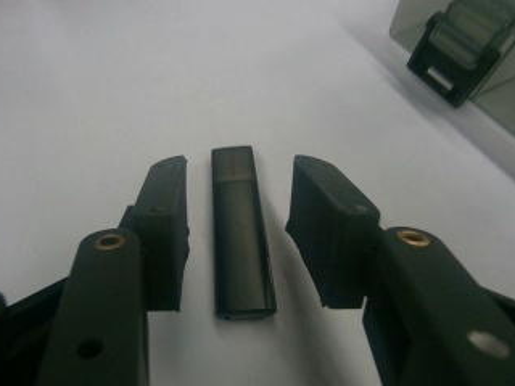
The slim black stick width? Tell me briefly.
Something like 1.5 cm.
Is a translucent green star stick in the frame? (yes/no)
no
